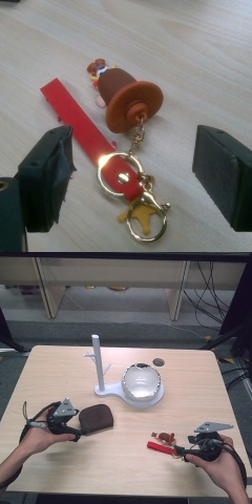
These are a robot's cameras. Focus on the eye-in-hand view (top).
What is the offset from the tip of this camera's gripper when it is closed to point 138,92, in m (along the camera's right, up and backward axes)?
(0.005, 0.027, -0.029)

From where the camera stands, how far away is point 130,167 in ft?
0.494

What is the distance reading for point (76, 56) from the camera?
0.197 meters

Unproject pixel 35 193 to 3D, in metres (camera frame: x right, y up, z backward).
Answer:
(-0.027, -0.020, -0.066)

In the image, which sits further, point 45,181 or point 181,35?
point 181,35

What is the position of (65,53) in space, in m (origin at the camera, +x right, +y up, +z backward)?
(-0.054, 0.065, -0.200)

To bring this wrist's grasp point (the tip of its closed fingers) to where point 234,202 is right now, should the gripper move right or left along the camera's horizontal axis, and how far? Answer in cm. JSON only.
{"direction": "right", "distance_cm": 3.2}

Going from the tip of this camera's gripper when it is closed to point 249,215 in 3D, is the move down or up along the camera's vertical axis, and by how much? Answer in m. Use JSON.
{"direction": "down", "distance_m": 0.022}

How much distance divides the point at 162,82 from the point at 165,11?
0.077 metres

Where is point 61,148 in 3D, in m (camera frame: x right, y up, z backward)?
(-0.023, -0.008, -0.082)

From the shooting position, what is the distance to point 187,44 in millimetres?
191

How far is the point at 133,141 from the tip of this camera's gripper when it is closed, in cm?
3.7

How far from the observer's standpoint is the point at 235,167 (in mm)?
74

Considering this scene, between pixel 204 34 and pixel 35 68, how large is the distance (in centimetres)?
14.7

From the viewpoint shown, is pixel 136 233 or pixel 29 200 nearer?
pixel 29 200

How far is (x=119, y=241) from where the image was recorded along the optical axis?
5.29 inches

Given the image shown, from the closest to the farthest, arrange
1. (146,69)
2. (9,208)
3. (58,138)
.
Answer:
(9,208), (58,138), (146,69)

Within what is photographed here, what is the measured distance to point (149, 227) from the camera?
5.36 inches

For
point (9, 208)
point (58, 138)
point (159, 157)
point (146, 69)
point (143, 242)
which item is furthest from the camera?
point (146, 69)

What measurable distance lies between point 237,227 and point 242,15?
189 mm

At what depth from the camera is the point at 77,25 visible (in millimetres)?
213

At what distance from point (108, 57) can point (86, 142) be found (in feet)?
0.266

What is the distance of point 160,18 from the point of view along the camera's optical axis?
8.14 inches

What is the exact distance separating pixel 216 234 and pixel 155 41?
150 mm

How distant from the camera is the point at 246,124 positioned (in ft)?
0.519

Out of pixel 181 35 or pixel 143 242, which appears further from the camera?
pixel 181 35

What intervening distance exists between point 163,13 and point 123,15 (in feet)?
0.120
